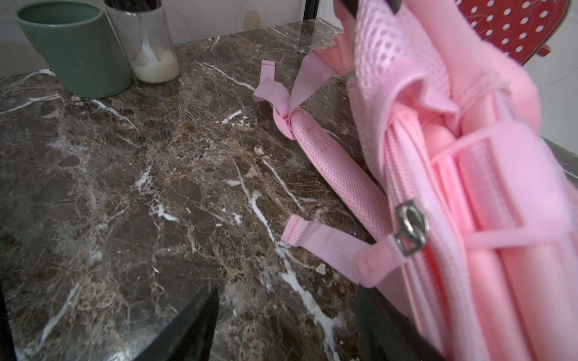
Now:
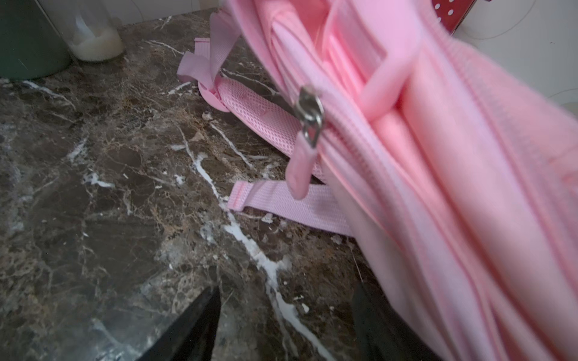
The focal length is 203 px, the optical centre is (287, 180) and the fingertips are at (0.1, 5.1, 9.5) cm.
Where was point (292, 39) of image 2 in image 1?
[412, 148]
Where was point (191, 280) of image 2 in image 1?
[254, 330]
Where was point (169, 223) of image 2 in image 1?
[230, 265]
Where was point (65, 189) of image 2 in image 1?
[135, 219]
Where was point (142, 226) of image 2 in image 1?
[206, 267]
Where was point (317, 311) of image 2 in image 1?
out of view
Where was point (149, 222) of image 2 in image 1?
[213, 262]
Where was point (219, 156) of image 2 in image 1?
[272, 196]
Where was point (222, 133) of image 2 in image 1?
[273, 170]
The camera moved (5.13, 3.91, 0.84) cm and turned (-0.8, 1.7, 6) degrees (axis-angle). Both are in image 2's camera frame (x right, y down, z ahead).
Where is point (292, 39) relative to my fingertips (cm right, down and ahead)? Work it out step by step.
Same point in image 1: (412, 148)
Lens distortion: small
Without the rotation = (412, 148) rotated by (0.8, -1.7, -6) degrees = (400, 133)
Disparity in x = 400 - 292 = 108 px
Pixels from centre = 400 - 287 = 113 px
Depth = (focal length * move right - pixels from centre * move ahead) / disparity = (203 * 5.13 - 113 * 0.84) / 108 = (1041.39 - 94.92) / 108 = 946.47 / 108 = 8.8 cm
Right of the camera ≈ 0.2 cm
Down from the camera ≈ -5.7 cm
From the fingertips = (right, down, depth) - fingertips = (0.2, -5.7, 8.8) - (0.1, 5.1, 9.5) = (0.1, -10.8, -0.7) cm
If I closed now, would that point be between the fingertips? no
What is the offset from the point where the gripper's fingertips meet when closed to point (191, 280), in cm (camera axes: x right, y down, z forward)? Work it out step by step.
Same point in image 1: (254, 330)
Lens distortion: small
Without the rotation = (254, 330) rotated by (0.8, -1.7, -6) degrees = (264, 329)
Disparity in x = 264 - 191 = 73 px
Pixels from centre = 264 - 287 = -23 px
Depth = (focal length * move right - pixels from centre * move ahead) / disparity = (203 * 5.13 - (-23) * 0.84) / 73 = (1041.39 - (-19.32)) / 73 = 1060.71 / 73 = 14.5 cm
Right of the camera ≈ -6.9 cm
Down from the camera ≈ 6.7 cm
From the fingertips = (right, down, depth) - fingertips = (-6.9, 6.7, 14.5) - (0.1, 5.1, 9.5) = (-7.0, 1.6, 5.0) cm
If I closed now, would that point be between the fingertips? no
